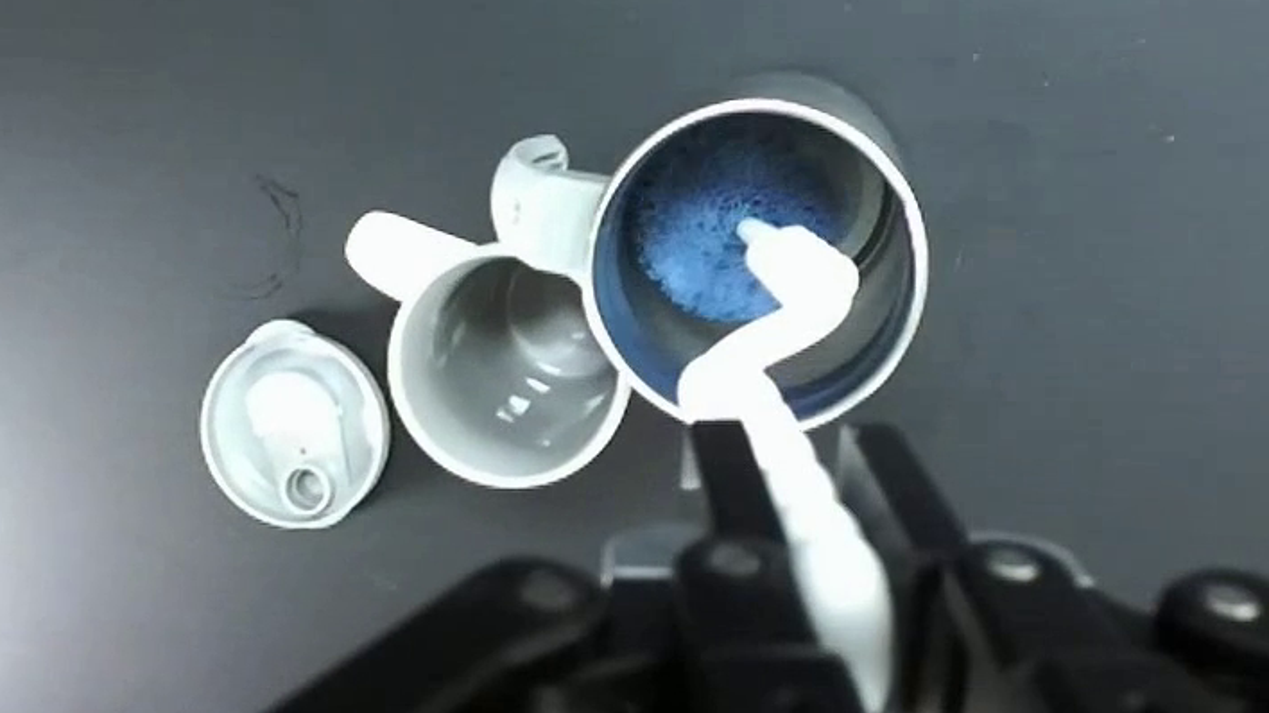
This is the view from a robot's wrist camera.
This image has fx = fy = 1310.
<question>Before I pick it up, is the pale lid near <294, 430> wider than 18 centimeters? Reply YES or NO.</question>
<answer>NO.</answer>
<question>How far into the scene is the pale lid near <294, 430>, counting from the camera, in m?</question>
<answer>Looks like 0.595 meters.</answer>
